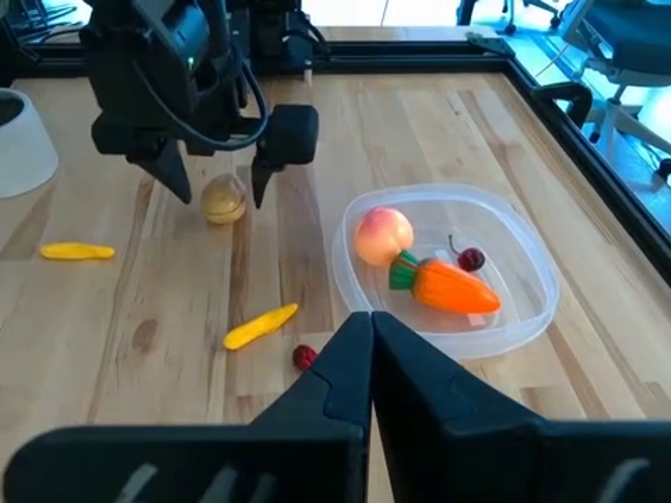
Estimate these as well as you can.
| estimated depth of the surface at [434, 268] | 372 millimetres |
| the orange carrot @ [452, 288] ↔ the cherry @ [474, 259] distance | 58 millimetres |
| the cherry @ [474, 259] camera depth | 411 millimetres |
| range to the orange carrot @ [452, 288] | 367 millimetres |
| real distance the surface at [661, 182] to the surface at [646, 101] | 845 millimetres |
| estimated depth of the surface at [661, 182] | 2286 millimetres |
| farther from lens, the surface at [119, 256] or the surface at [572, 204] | the surface at [572, 204] |
